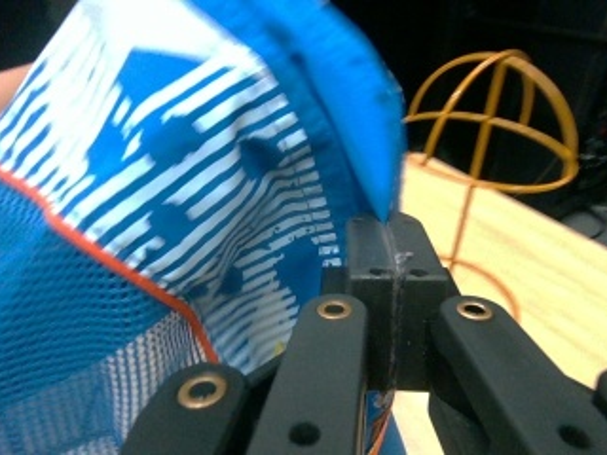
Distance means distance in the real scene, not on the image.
distance from the point at [547, 114] to the point at [348, 215]? No need to be exact.
163 cm
Tell me the distance from the camera to the point at [412, 421]. No need to be exact.
33 cm
Tell me how far it is between the point at [594, 270] and the point at [537, 150]. No need to be exact.
119 cm
